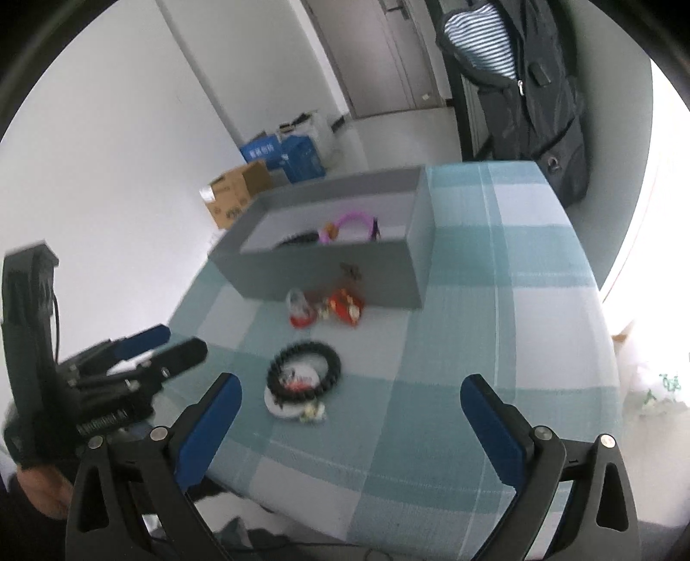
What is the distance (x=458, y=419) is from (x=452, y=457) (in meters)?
0.02

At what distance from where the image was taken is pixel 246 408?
17.5cm

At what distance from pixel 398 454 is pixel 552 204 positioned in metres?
0.26

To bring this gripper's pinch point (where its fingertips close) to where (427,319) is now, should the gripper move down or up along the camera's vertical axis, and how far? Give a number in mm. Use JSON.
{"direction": "up", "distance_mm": 23}

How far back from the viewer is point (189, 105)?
78.7 cm

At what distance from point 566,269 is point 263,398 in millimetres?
248

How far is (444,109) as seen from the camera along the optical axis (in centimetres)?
172.7

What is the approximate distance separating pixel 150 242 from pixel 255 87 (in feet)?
3.69

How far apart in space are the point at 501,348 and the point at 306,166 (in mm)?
1350

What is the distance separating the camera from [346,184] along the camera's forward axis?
0.739 ft

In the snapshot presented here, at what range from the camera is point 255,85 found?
1.14 m

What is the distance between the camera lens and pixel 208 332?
0.24 m

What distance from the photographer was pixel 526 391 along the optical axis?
0.12 m

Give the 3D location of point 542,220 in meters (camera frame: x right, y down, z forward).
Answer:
(0.173, -0.071, 0.189)

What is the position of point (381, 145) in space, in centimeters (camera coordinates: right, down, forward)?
(18.2, -98.1, 148.7)

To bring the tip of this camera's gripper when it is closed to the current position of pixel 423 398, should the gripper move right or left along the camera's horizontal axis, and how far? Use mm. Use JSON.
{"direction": "right", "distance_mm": 40}

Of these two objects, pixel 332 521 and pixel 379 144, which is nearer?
pixel 332 521

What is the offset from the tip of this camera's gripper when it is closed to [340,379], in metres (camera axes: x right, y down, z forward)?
(-0.009, 0.016, 0.039)

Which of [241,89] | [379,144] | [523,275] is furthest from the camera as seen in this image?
[379,144]

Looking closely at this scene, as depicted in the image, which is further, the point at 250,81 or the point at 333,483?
the point at 250,81

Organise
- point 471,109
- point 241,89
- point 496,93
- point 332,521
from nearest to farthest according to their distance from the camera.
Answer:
point 332,521 < point 496,93 < point 471,109 < point 241,89

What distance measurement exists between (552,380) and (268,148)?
1361 millimetres

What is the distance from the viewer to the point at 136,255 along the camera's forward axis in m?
0.75

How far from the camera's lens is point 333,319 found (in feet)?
0.67

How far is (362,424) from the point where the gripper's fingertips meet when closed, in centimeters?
4.0

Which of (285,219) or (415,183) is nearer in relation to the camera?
(415,183)

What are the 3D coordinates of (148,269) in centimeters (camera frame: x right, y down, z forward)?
(-79.2, -11.4, 80.8)
